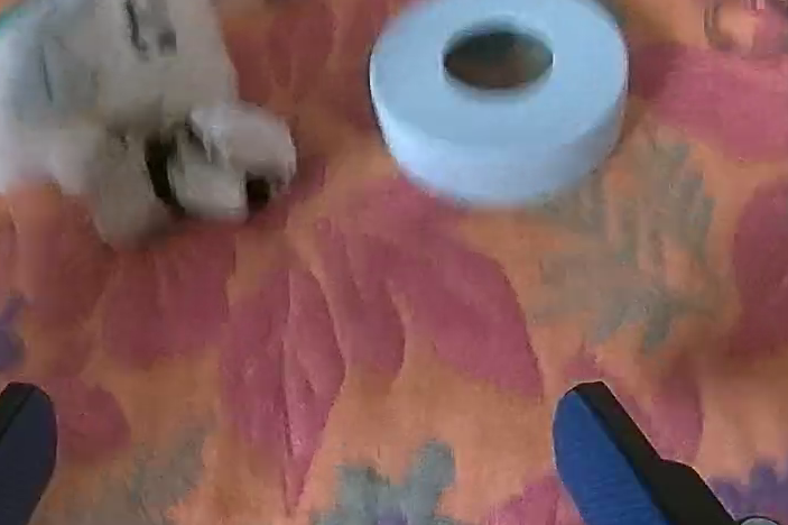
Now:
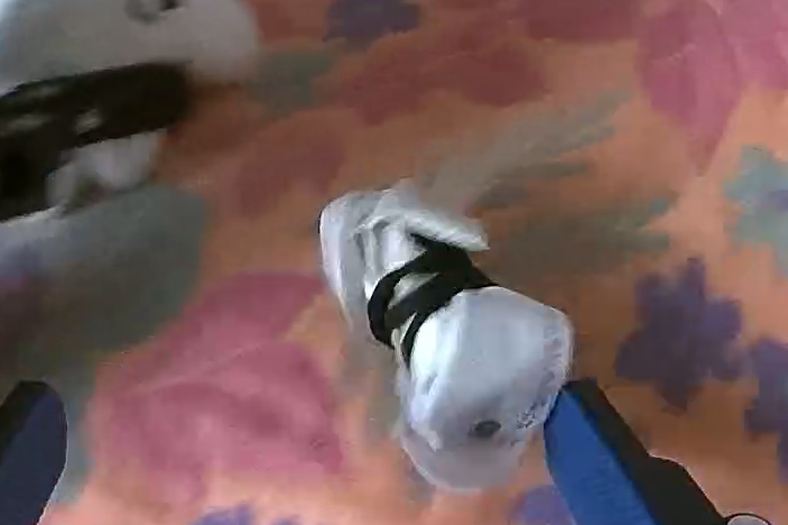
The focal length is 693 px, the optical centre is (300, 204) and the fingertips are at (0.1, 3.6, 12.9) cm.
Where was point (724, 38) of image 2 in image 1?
[324, 310]
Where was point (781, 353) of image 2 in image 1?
out of view
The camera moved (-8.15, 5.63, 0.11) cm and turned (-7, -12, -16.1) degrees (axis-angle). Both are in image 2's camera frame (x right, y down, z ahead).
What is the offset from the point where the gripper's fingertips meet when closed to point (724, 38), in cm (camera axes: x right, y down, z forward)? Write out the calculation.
Same point in image 1: (324, 310)
Lens distortion: too large to triangulate
Depth ≈ 16.0 cm
Right of the camera ≈ 11.6 cm
Down from the camera ≈ -4.5 cm
Offset = (right, down, depth) - fingertips = (11.6, -4.5, 16.0) - (0.1, 3.6, 12.9) = (11.5, -8.1, 3.1) cm
Would the fingertips close on that exact spot? no
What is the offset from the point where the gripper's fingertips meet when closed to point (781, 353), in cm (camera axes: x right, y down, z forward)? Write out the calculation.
Same point in image 1: out of view, so can't triangulate
Depth ≈ 11.2 cm
Right of the camera ≈ 9.6 cm
Down from the camera ≈ 3.0 cm
Offset = (right, down, depth) - fingertips = (9.6, 3.0, 11.2) - (0.1, 3.6, 12.9) = (9.5, -0.6, -1.7) cm
Would the fingertips close on that exact spot? no
